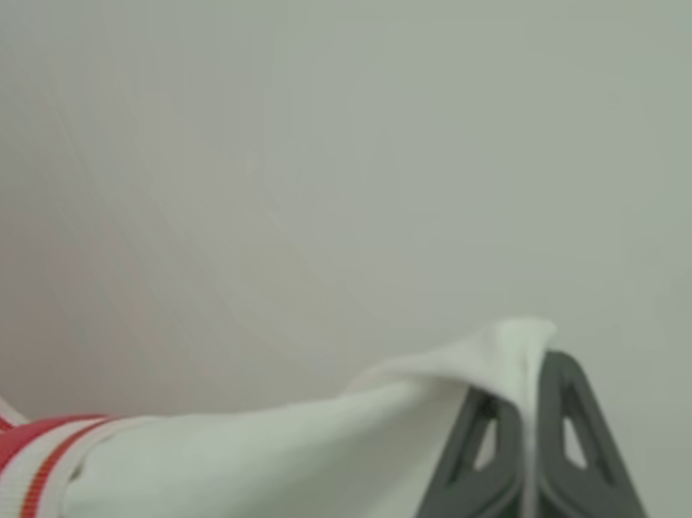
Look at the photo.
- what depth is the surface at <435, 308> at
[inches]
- 12.0 inches
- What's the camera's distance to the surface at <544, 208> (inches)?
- 11.1 inches
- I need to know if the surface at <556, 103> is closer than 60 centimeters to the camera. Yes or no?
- yes
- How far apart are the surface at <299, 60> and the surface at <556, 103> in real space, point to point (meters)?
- 0.100 meters
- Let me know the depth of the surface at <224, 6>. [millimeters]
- 304 millimeters
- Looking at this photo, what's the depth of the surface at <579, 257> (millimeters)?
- 282 millimeters
